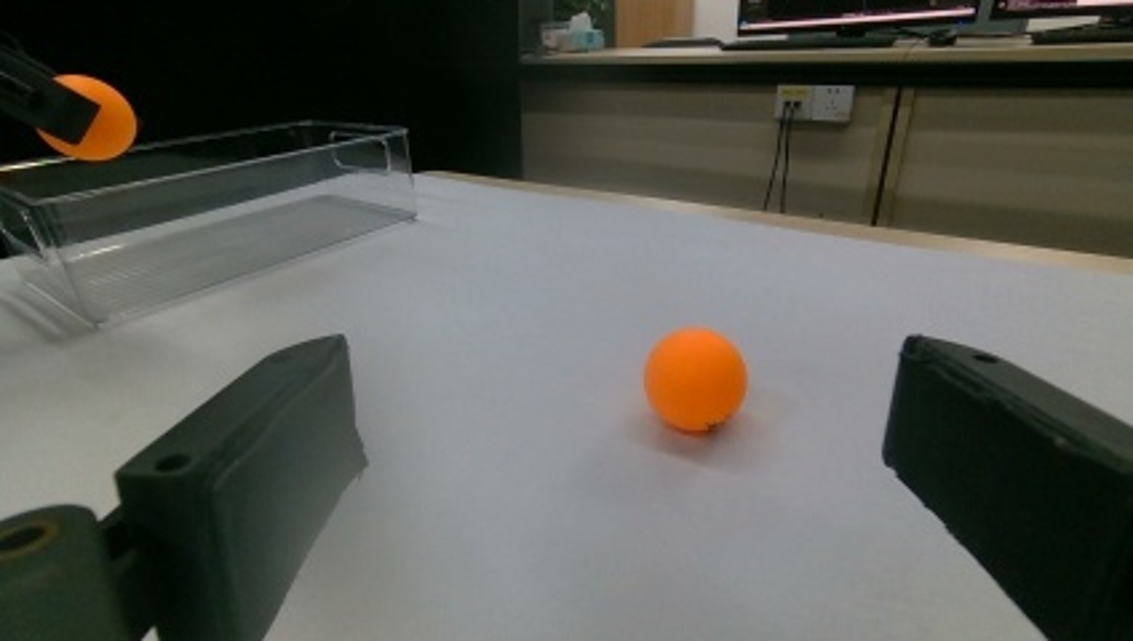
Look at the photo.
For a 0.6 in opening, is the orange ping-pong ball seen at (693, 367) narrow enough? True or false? False.
